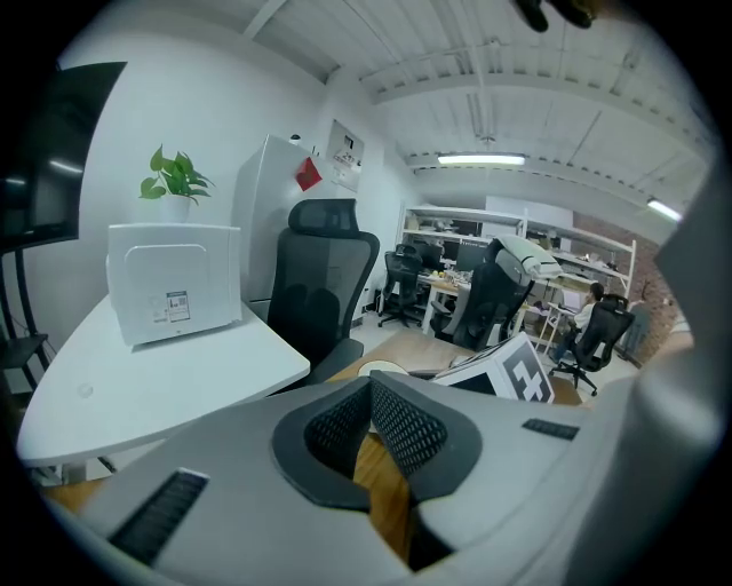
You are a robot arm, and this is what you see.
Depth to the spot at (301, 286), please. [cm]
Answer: 75.2
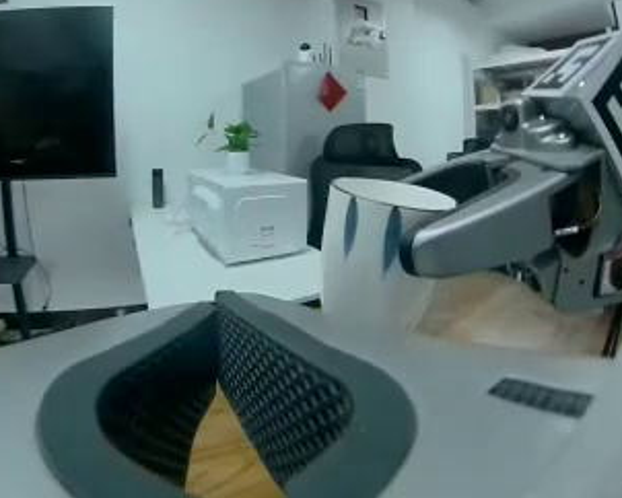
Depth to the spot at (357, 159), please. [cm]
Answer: 133.9
